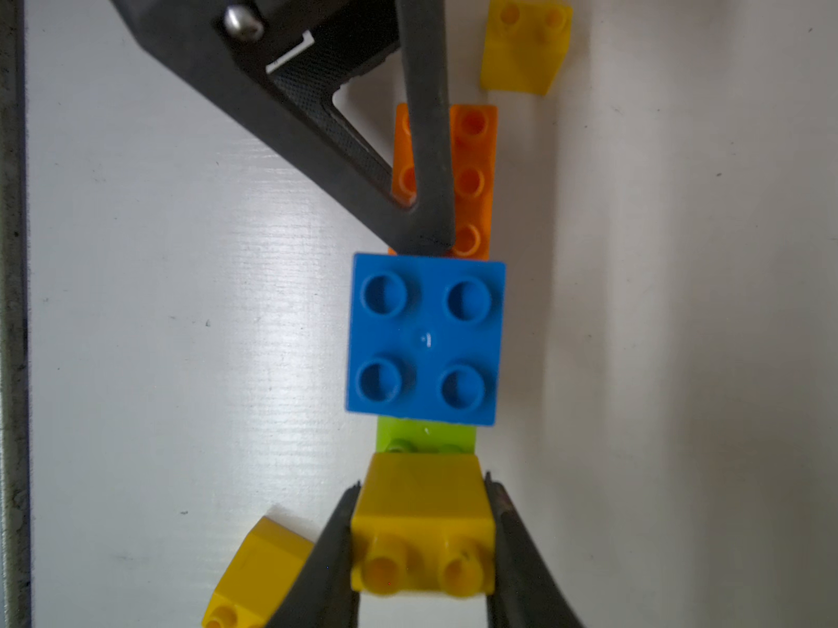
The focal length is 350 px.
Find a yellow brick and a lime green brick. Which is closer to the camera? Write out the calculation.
Yellow brick: pixel (423, 524), depth ≈ 7.4 cm
Lime green brick: pixel (403, 435), depth ≈ 10.4 cm
Compare the depths: 7.4 < 10.4
Closer: yellow brick
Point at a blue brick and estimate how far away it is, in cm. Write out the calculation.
Location: (427, 304)
Opposite edges: (350, 333), (500, 344)
Span in pixels = √((500 − 350)² + (344 − 333)²) = 150 px
Physical span ≈ 3.3 cm
Depth = focal length × physical span / span in pixels = 350 × 3.3 / 150 = 7.7 cm
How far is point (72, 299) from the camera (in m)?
0.180
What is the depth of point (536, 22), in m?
0.134
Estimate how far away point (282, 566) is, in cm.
16.2
